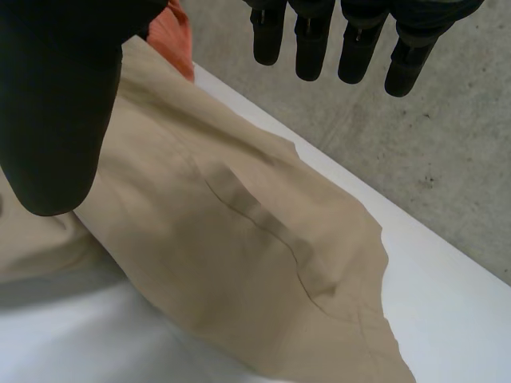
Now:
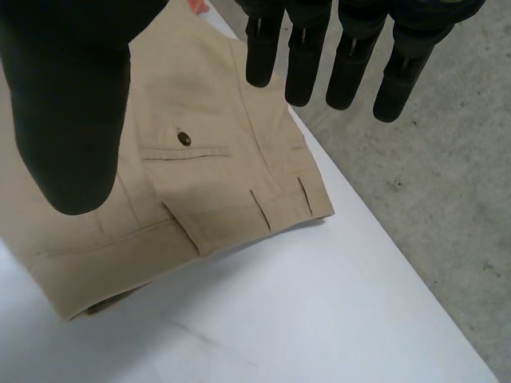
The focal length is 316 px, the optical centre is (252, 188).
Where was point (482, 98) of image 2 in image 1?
[489, 73]
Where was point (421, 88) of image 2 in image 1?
[423, 82]
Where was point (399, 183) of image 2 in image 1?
[431, 179]
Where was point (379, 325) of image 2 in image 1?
[476, 336]
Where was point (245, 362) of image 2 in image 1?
out of view
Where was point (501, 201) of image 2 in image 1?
out of view
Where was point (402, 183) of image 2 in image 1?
[434, 178]
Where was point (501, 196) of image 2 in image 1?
out of view
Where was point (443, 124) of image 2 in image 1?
[457, 109]
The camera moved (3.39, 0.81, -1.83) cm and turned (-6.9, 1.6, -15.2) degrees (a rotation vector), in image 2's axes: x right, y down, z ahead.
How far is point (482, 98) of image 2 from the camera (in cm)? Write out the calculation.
Match in image 1: (489, 73)
Lens distortion: small
Without the rotation = (489, 73) rotated by (6.9, -1.6, 15.2) degrees = (512, 99)
Disparity in x = 512 - 482 = 30 px
Pixels from centre = 512 - 252 = 260 px
Depth = (focal length * move right - pixels from centre * move ahead) / disparity = (316 * 3.39 - 260 * (-1.83)) / 30 = (1071.24 - (-475.8)) / 30 = 1547.04 / 30 = 51.6 cm
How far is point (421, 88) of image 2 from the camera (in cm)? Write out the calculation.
Match in image 1: (423, 82)
Lens distortion: small
Without the rotation = (423, 82) rotated by (6.9, -1.6, 15.2) degrees = (446, 90)
Disparity in x = 446 - 421 = 25 px
Pixels from centre = 446 - 252 = 194 px
Depth = (focal length * move right - pixels from centre * move ahead) / disparity = (316 * 3.39 - 194 * (-1.83)) / 25 = (1071.24 - (-355.02)) / 25 = 1426.26 / 25 = 57.1 cm
